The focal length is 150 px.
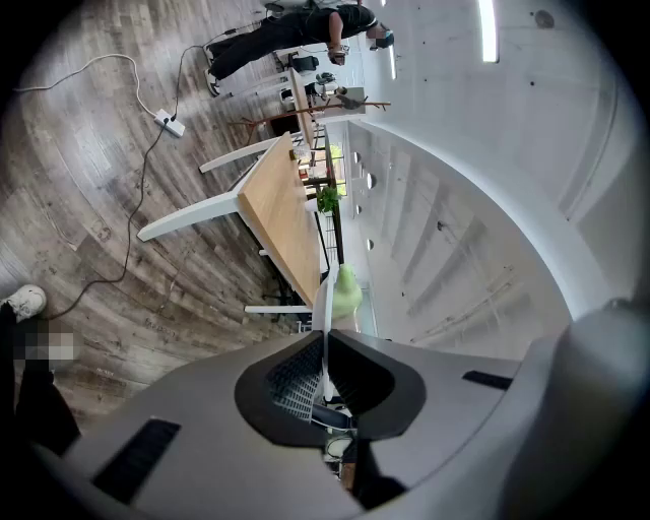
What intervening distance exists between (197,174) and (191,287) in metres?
0.822

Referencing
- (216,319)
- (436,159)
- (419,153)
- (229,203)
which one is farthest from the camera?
(419,153)

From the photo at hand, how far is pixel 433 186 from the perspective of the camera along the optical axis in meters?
3.349

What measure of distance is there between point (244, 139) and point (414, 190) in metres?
4.895

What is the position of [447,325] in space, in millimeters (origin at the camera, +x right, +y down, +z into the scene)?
(2934, 1595, 2937)

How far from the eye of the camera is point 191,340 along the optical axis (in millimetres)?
728

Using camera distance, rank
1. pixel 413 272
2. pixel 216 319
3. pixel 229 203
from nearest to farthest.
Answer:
pixel 229 203 → pixel 216 319 → pixel 413 272

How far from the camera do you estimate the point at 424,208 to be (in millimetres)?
4033

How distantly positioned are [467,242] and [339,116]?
505.1 centimetres

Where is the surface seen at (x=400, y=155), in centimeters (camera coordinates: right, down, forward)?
(251.1, -342.8, 422.7)

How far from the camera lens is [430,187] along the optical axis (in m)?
3.481

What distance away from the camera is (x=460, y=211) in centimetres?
256.1

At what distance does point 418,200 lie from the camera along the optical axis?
4.219 metres

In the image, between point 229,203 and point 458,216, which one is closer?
point 229,203

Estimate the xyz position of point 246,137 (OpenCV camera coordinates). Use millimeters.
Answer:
(-946, -1467, 1445)

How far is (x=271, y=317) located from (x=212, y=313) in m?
0.977

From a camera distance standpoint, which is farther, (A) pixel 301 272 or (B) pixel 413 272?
(B) pixel 413 272

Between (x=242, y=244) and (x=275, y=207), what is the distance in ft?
3.500

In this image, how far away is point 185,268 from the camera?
77.4 centimetres

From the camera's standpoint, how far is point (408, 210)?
500.6 centimetres

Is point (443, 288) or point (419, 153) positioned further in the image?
point (443, 288)

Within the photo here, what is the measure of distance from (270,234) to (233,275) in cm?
101.3

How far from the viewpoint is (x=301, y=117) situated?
49.41 inches
